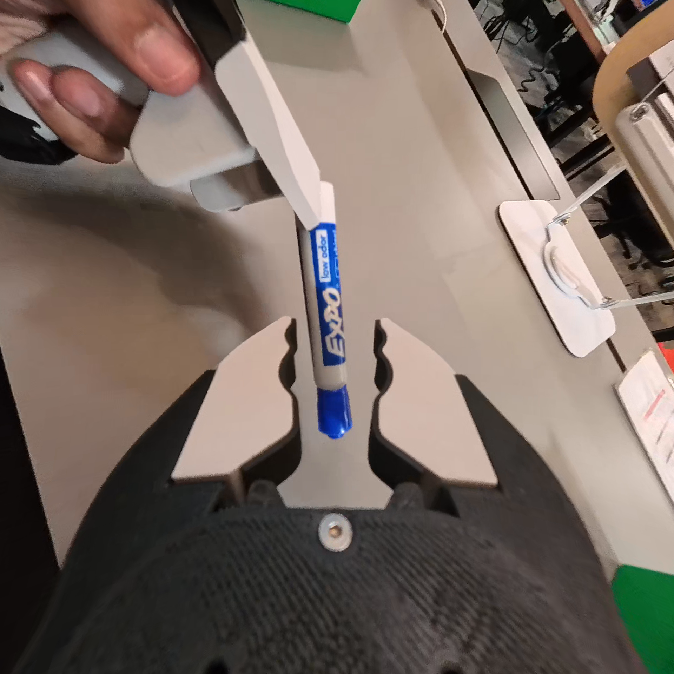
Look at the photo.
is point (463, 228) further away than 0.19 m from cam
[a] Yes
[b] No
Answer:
[a] Yes
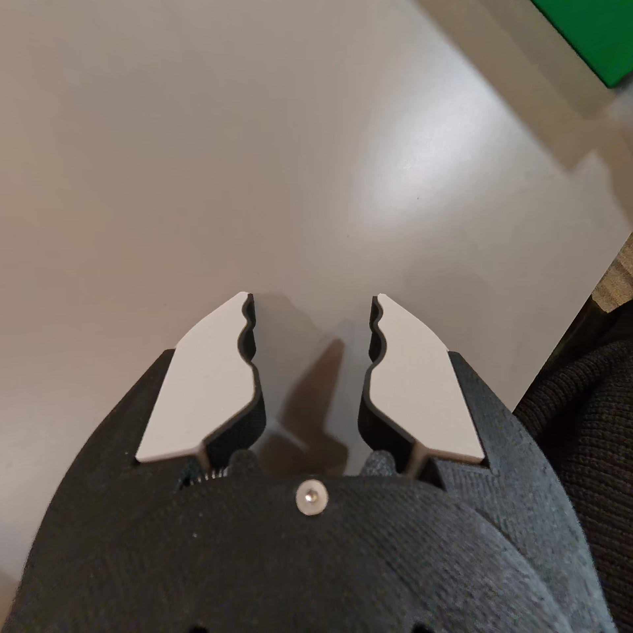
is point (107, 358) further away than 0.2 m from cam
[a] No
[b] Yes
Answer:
[a] No
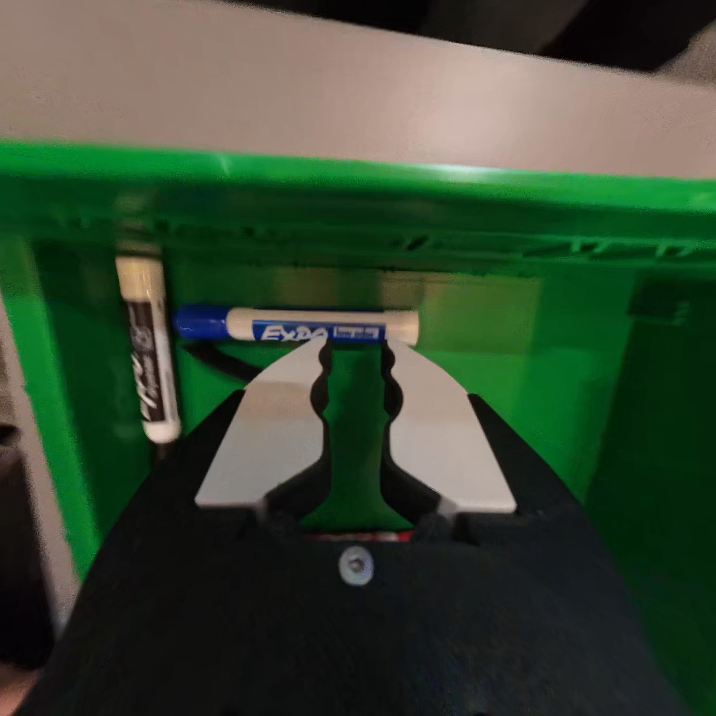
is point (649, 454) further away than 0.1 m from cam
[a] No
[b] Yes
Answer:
[b] Yes
